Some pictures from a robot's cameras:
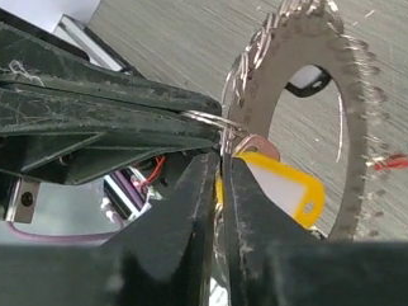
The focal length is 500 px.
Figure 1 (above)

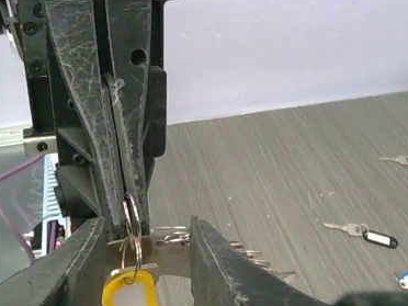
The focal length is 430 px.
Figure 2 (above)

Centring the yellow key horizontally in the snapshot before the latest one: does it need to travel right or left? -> Left
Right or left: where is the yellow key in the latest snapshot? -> Left
